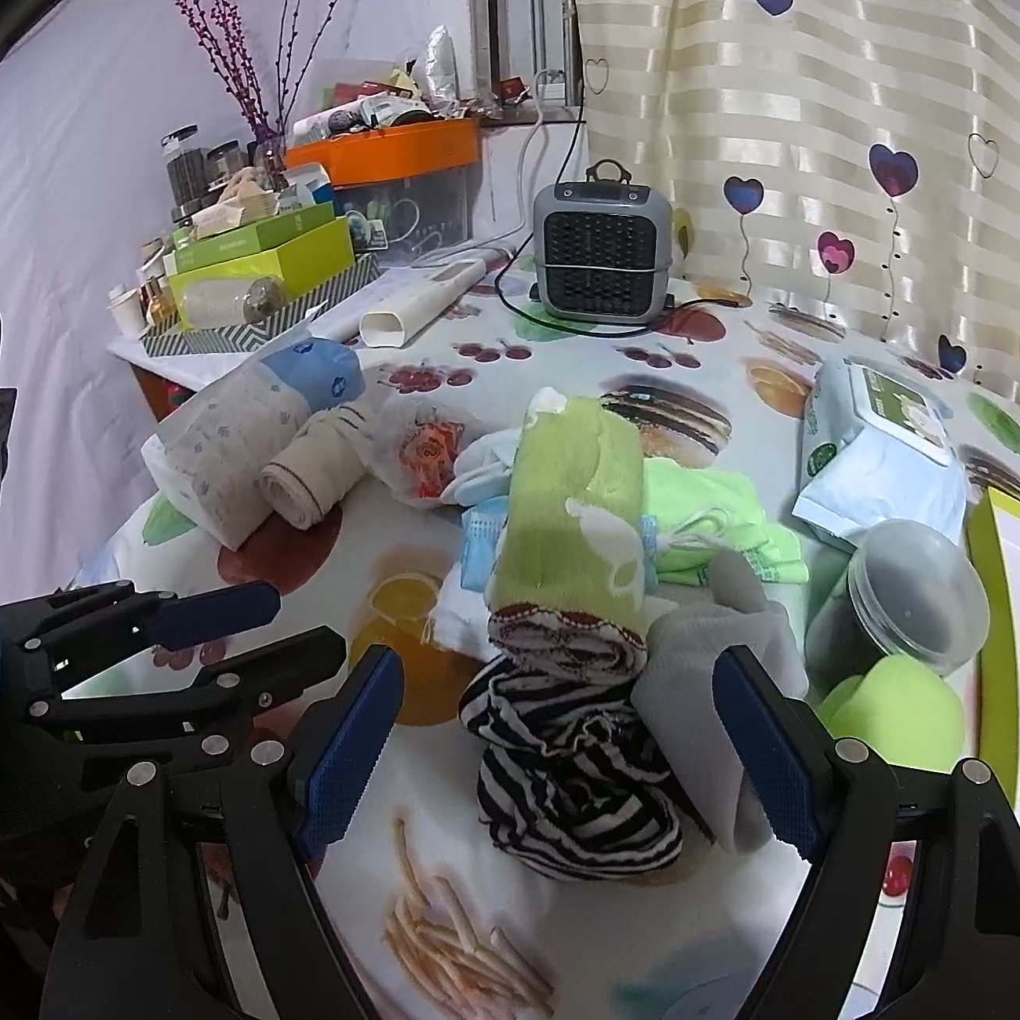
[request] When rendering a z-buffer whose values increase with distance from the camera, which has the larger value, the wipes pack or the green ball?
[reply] the wipes pack
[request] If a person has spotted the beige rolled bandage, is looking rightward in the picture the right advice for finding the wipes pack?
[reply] yes
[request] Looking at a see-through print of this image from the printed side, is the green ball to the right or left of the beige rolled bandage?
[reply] right
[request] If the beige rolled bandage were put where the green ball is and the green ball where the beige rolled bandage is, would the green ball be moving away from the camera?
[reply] yes
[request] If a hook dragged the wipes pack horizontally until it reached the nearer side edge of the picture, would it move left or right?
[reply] right
